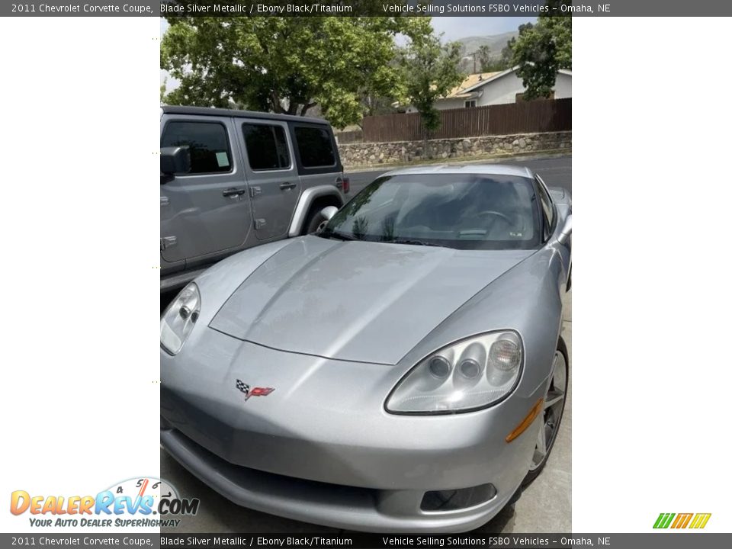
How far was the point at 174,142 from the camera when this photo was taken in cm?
453

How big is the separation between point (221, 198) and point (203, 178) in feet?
0.81

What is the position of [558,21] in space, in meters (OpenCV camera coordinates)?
(9.76, -12.82, 25.20)

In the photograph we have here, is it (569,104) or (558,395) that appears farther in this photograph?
(569,104)

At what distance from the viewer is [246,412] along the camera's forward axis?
1837 mm

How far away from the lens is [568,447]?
2.56 metres

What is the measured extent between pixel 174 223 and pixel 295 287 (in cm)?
233

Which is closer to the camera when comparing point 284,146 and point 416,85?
point 284,146

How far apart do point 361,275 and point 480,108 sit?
25.3 m

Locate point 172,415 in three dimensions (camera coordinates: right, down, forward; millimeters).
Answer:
(-811, 591, 2086)

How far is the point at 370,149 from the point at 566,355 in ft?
85.0

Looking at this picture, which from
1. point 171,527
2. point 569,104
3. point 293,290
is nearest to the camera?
point 171,527

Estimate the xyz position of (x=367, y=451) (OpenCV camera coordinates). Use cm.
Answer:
(1, 61, 170)

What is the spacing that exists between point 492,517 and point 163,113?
4198 mm

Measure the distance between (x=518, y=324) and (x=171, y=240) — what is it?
3357 millimetres

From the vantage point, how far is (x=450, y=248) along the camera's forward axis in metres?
2.92

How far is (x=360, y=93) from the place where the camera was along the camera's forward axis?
51.6 feet

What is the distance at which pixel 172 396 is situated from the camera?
6.83 ft

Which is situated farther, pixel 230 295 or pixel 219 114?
pixel 219 114

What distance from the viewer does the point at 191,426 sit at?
6.57 feet

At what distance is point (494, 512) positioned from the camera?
1.79m

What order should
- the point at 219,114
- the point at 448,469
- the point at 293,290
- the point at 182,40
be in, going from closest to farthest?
the point at 448,469, the point at 293,290, the point at 219,114, the point at 182,40

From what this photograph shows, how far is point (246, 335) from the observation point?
2193 millimetres
